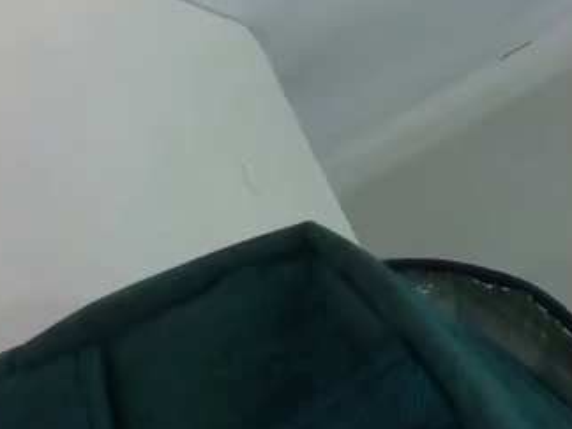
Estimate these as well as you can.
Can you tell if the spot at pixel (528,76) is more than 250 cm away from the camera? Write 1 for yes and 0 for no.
0

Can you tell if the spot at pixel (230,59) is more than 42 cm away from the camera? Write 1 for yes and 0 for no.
1

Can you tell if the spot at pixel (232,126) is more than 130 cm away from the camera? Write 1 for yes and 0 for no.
0

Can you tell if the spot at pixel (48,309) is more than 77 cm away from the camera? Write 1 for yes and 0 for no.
0

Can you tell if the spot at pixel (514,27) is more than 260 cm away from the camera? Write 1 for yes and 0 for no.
0

